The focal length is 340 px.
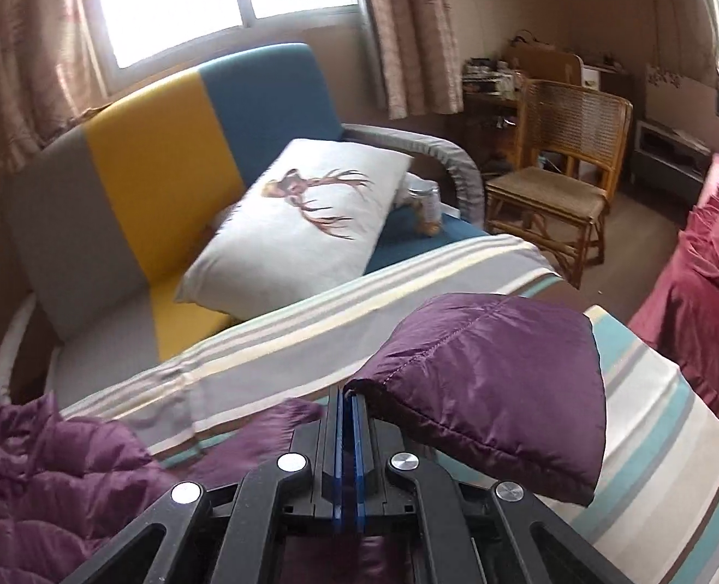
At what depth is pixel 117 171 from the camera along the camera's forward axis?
708 millimetres

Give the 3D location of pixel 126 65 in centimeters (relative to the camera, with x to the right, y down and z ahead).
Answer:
(-81.3, -83.3, 77.7)

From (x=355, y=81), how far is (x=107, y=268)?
113.6cm

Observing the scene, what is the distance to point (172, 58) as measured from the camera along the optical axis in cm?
85.1

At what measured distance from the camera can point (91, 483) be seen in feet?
0.507

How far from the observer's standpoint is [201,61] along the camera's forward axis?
0.909 m

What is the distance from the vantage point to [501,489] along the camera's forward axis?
6.4 centimetres

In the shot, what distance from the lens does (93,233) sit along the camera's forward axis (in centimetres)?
71.6

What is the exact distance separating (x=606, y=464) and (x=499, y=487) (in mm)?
173

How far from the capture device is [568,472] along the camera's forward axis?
0.083m

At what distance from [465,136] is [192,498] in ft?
5.242

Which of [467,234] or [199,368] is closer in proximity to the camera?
[199,368]

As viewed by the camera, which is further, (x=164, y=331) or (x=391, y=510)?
(x=164, y=331)

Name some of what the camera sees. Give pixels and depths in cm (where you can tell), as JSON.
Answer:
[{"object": "striped bed cover", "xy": [673, 494]}, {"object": "jacket sleeve", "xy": [486, 385], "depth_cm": 11.6}]

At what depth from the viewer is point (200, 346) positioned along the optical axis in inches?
11.90

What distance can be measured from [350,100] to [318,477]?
140.1cm

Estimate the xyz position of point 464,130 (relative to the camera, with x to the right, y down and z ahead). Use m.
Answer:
(0.479, -0.738, 1.353)

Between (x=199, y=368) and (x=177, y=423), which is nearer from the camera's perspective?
(x=177, y=423)
